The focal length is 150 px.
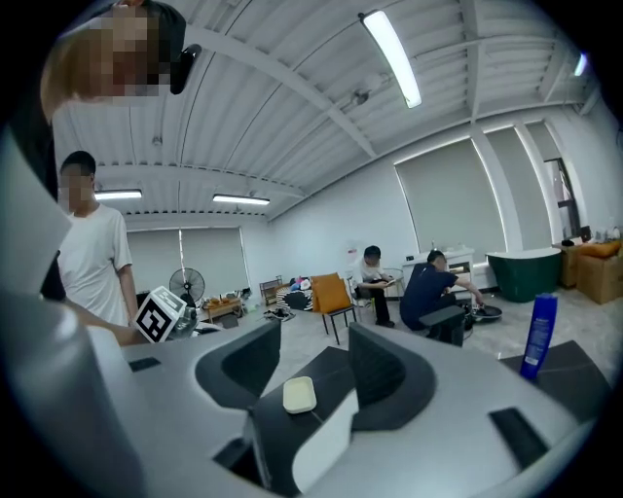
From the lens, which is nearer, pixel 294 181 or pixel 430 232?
pixel 430 232

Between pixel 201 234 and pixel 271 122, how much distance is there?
11.536 feet

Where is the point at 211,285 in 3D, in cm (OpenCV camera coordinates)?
(-283.5, 101.7, 355.5)

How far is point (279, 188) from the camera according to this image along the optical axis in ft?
10.31

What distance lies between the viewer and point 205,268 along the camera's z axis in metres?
3.52

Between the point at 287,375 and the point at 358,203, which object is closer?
the point at 287,375

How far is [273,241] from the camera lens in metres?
4.91

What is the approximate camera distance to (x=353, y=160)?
2.70m

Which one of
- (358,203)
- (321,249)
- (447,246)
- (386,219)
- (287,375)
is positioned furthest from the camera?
(321,249)

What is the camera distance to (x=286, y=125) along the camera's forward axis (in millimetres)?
1664

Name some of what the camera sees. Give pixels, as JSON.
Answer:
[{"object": "dish", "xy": [300, 395]}]

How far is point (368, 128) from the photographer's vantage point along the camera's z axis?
6.247ft

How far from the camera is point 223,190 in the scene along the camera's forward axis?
2.83 meters

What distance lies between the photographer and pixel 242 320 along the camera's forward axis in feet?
10.06

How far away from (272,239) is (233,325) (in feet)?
9.64

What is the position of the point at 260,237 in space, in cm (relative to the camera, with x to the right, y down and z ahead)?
(-174.2, -36.9, 464.5)

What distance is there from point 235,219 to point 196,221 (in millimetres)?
1139

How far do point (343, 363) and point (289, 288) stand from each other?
12.091 feet
